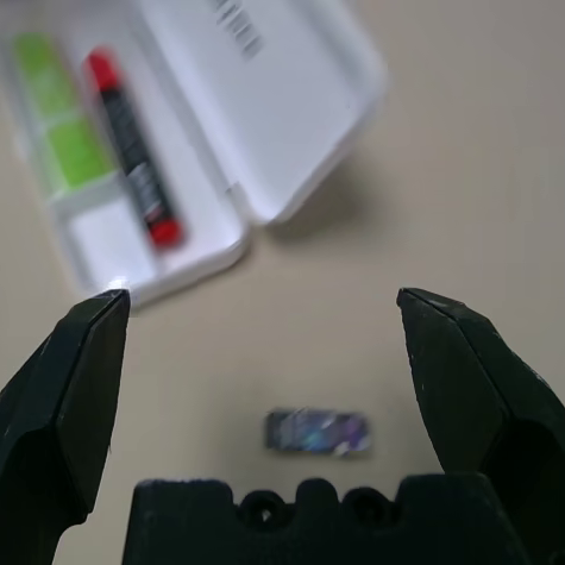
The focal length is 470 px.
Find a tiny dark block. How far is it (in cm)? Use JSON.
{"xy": [320, 429], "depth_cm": 20.3}
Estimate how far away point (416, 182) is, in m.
0.25
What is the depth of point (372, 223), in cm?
24.1
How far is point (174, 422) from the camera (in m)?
0.21
